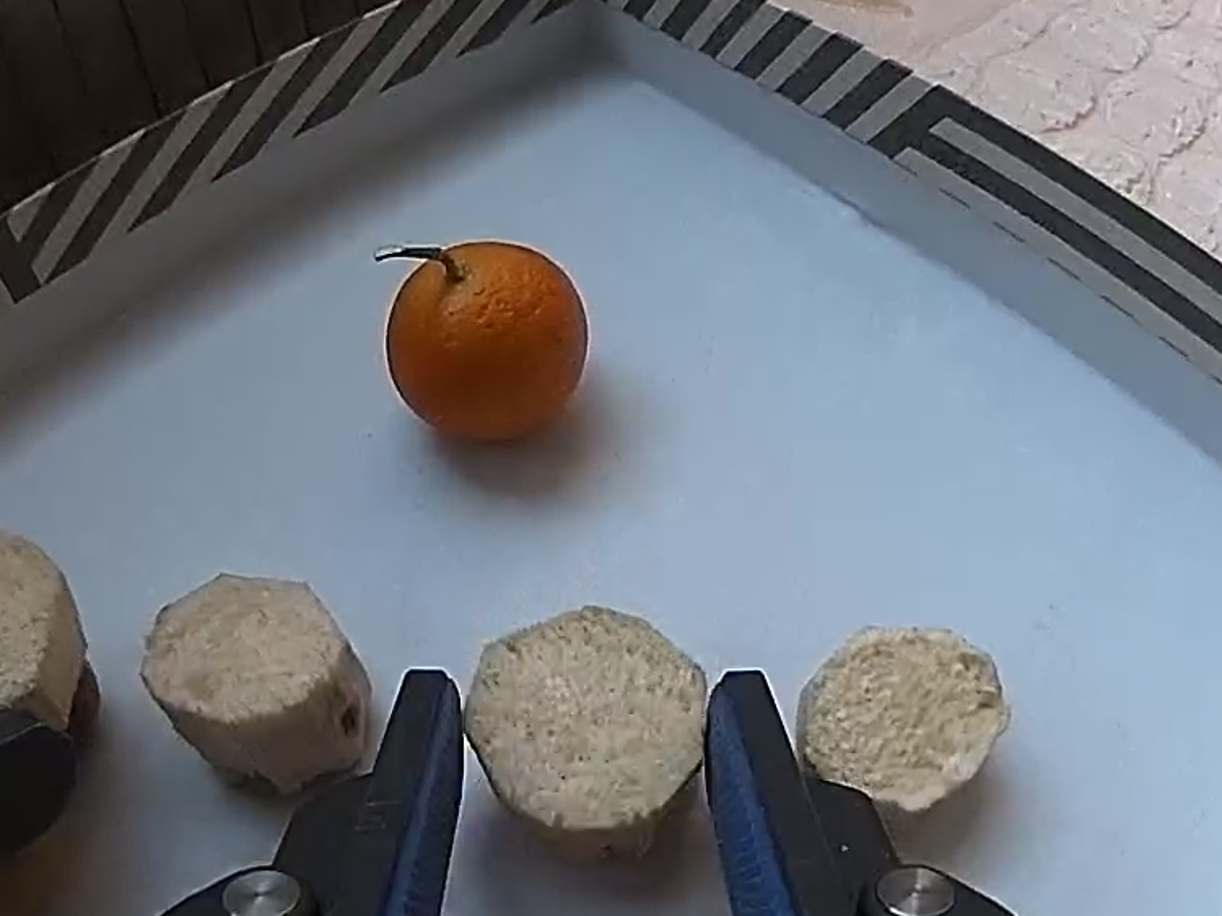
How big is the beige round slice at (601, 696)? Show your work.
True size ~ 2.9 cm
Endpoints: (521, 817), (649, 624)
Size in the image = sqrt((649 - 521)**2 + (817 - 624)**2) = 232 px
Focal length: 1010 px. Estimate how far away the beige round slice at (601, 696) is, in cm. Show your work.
Depth = focal length * true size / size in the image = 1010 * 2.9 / 232 = 12.6 cm
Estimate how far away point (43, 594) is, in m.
0.120
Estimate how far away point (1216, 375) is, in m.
0.150
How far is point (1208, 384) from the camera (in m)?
0.152
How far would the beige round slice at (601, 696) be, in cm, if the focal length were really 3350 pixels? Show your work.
Depth = focal length * true size / size in the image = 3350 * 2.9 / 232 = 41.9 cm
